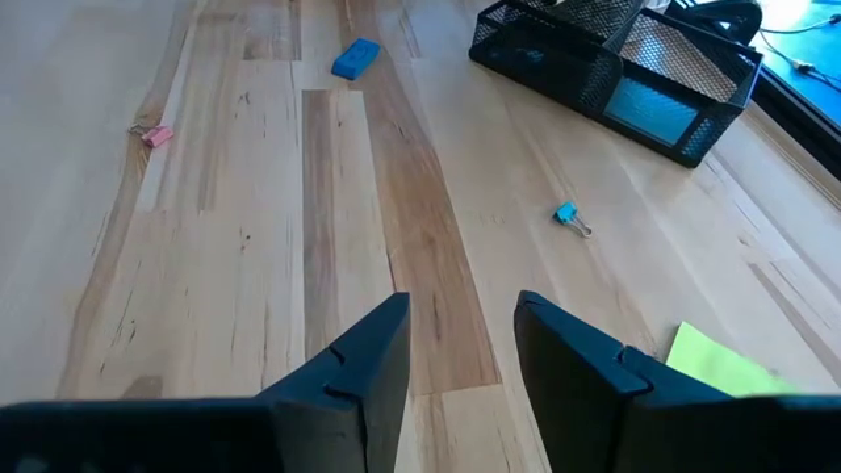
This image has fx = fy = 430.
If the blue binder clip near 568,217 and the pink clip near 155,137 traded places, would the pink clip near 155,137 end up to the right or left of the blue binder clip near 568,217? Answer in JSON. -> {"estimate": "right"}
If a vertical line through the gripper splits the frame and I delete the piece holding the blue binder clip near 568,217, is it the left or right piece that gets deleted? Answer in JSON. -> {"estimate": "right"}
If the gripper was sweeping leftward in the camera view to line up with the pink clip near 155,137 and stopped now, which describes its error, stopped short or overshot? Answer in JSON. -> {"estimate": "stopped short"}
